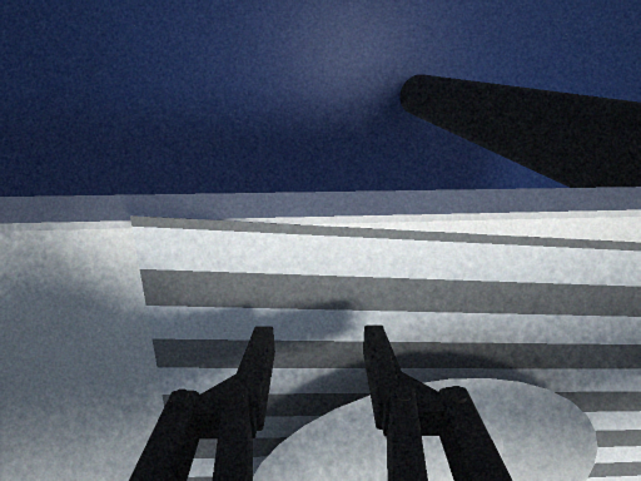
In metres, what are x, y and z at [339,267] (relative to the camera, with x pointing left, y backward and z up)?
(-0.007, -0.131, -0.010)

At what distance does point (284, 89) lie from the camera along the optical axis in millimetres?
794

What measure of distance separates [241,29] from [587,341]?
2.674 ft

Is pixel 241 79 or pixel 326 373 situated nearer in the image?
pixel 326 373

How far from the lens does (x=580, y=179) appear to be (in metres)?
0.32

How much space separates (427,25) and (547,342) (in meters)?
0.81

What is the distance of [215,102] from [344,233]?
0.79 metres

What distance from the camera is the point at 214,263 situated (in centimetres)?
12.6

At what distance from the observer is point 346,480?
0.20 meters

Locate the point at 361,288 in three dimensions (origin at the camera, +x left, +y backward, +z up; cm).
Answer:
(-1.6, -13.7, -1.9)

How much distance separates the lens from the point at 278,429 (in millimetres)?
175

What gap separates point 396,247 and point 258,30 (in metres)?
0.78

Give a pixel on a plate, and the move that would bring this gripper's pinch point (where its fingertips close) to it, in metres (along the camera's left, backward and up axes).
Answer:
(508, 411), offset (-0.093, -0.043, -0.048)

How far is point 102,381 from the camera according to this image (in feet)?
0.49

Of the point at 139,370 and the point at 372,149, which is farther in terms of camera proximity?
the point at 372,149

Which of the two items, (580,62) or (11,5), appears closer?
(11,5)

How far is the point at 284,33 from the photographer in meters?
0.74

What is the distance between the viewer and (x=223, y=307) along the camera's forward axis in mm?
136
